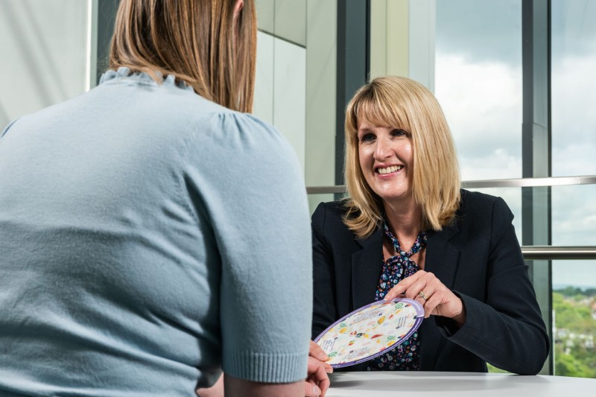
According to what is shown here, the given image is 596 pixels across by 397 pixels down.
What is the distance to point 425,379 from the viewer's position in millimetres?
1504

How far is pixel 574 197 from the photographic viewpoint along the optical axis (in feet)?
11.3

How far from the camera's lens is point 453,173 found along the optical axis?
2113 millimetres

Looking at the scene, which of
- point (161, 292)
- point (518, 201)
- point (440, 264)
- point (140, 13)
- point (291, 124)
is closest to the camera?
point (161, 292)

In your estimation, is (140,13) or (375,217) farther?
(375,217)

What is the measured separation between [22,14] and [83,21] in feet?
1.43

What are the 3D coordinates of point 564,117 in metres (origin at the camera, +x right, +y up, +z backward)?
(1.57, 0.48, -3.96)

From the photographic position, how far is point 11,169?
756mm

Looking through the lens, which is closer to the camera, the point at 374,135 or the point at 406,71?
the point at 374,135

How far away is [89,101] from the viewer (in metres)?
0.77

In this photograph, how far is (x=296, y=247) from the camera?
708mm

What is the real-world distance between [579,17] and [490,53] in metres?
0.55

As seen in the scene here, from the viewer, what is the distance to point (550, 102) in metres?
4.03

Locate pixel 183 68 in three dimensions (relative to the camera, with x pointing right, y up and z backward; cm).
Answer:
(-14, 16, -82)

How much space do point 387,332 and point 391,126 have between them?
879 mm

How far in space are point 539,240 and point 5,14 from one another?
286 centimetres

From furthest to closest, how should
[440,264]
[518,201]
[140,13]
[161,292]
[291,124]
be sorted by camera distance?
[291,124] > [518,201] > [440,264] > [140,13] > [161,292]

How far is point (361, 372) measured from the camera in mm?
1627

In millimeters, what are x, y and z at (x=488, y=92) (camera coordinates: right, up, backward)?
(1195, 664, -4219)

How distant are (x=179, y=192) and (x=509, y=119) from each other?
12.3ft

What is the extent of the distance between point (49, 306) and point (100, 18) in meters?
3.23

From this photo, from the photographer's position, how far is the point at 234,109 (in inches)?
34.2

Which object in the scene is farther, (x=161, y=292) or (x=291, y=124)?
(x=291, y=124)
